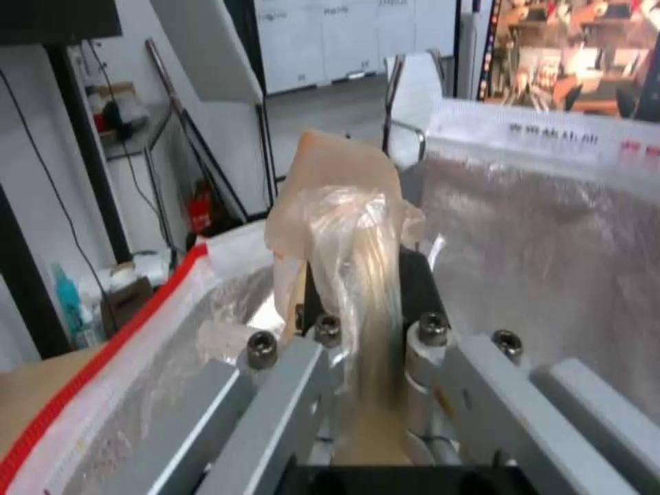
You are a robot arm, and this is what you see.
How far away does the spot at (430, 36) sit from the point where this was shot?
Roughly 268 cm.
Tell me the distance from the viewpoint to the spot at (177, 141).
Roughly 238 cm.
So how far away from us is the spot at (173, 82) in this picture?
Roughly 243 cm.
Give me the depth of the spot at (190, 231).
Roughly 235 cm.
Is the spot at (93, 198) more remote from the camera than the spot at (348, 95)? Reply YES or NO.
NO.
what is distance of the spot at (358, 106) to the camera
Roughly 287 cm.
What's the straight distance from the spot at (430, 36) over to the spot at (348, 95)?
Roughly 73 cm.
